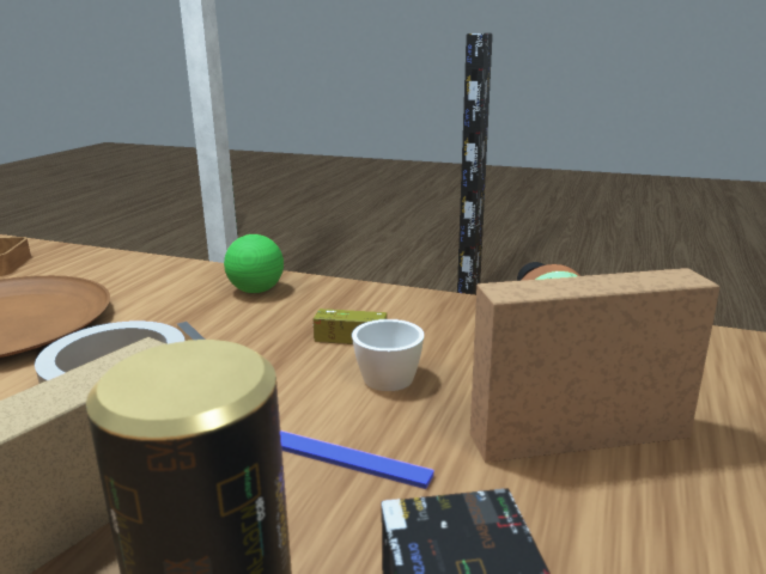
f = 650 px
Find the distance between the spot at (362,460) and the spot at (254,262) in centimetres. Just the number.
27.5
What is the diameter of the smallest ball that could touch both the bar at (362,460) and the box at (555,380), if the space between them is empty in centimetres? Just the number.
3.3
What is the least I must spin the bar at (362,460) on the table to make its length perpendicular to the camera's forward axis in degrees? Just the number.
23
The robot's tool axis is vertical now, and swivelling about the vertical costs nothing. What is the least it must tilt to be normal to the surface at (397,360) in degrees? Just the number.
82
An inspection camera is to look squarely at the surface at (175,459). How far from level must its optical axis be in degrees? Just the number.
0
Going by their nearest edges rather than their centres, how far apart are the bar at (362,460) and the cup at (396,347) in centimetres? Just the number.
7.1
